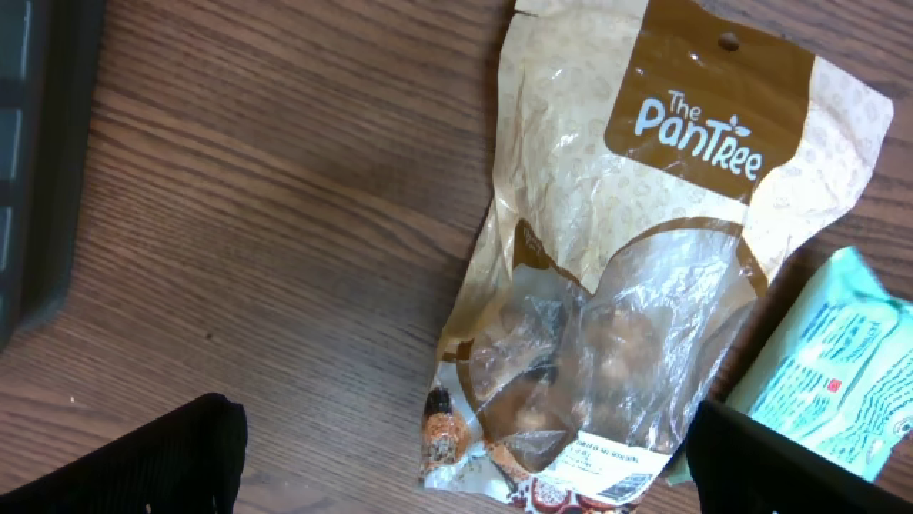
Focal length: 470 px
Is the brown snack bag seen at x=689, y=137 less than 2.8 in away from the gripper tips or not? No.
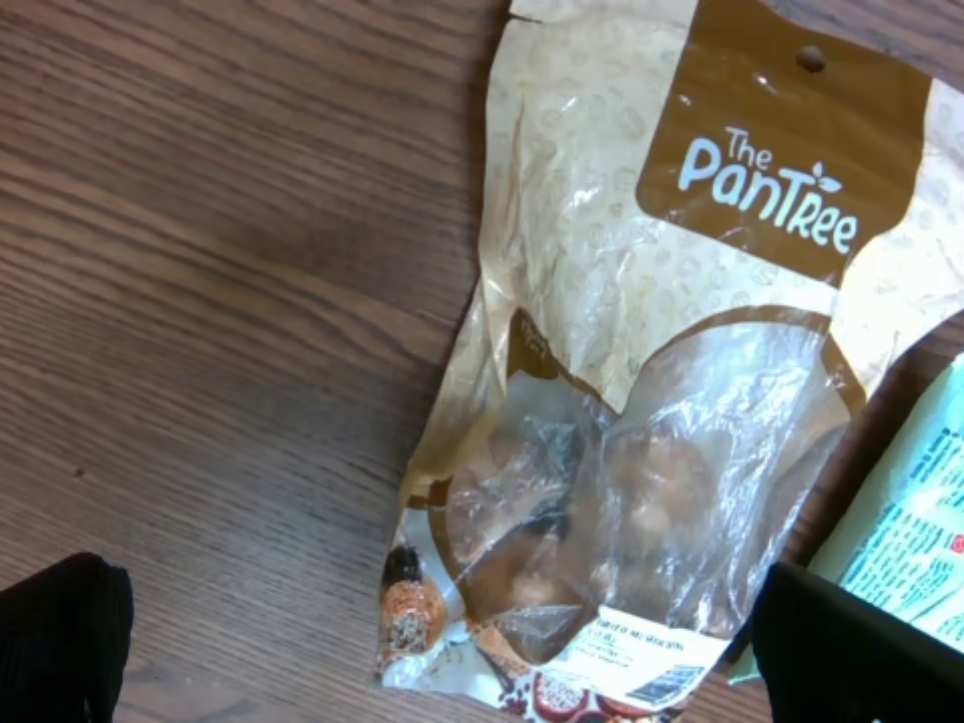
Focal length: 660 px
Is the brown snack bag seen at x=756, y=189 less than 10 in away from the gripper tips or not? Yes.
